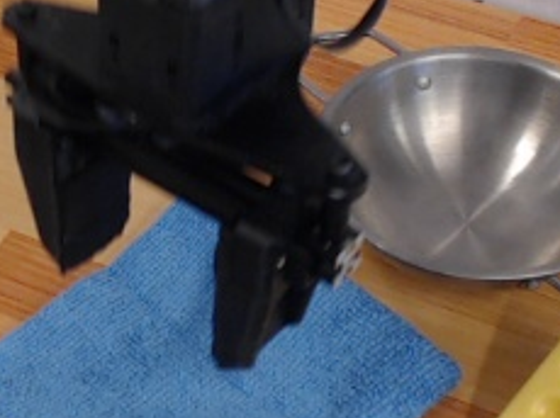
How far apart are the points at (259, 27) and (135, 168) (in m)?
0.05
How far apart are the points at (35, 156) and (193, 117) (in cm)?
5.6
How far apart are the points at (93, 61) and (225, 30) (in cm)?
4.0
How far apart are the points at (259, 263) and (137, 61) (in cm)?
5.2
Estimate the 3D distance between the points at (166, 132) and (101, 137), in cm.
3.4
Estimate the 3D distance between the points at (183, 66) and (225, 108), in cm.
2.1
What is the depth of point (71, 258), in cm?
38.4
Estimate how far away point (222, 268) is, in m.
0.33
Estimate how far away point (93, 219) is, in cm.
38.4
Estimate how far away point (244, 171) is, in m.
0.34
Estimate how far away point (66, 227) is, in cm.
37.5
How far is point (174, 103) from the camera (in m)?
0.32
